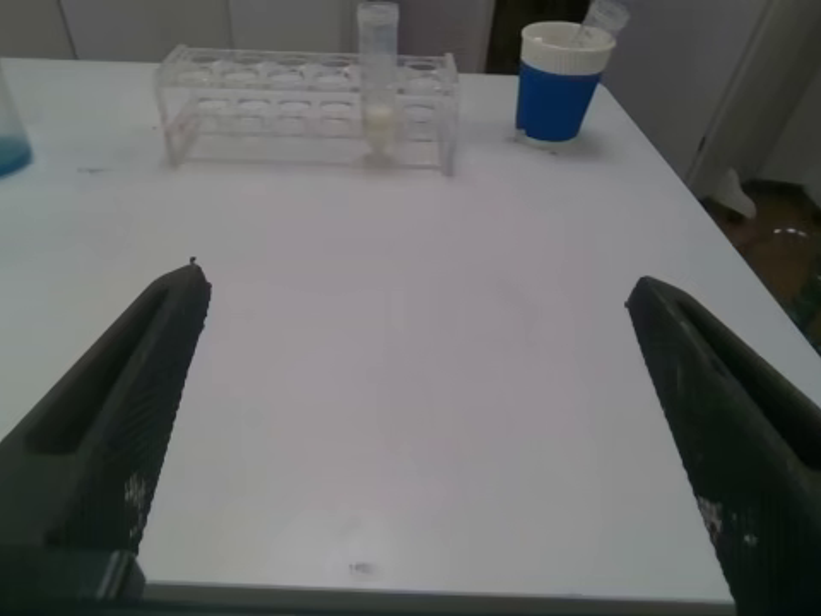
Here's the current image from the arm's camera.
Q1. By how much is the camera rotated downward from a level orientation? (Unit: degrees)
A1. Around 41°.

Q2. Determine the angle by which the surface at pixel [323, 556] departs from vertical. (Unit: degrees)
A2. Around 90°.

